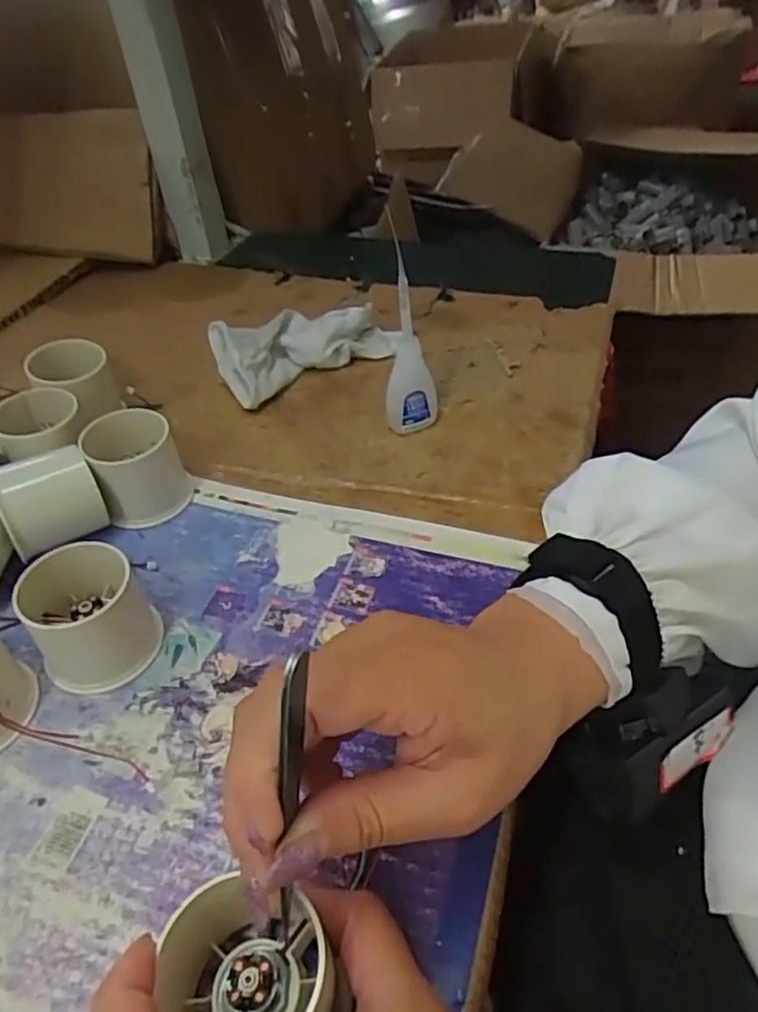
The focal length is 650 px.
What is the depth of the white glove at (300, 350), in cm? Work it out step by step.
Opposite edges: (232, 395), (398, 331)
True size ~ 14.0 cm
Size in the image = sqrt((398 - 232)**2 + (395 - 331)**2) = 178 px
Depth = focal length * true size / size in the image = 650 * 14.0 / 178 = 51.1 cm
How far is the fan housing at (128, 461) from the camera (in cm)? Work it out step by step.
Opposite edges: (111, 412), (162, 523)
True size ~ 7.4 cm
Size in the image = sqrt((162 - 111)**2 + (523 - 412)**2) = 122 px
Depth = focal length * true size / size in the image = 650 * 7.4 / 122 = 39.4 cm
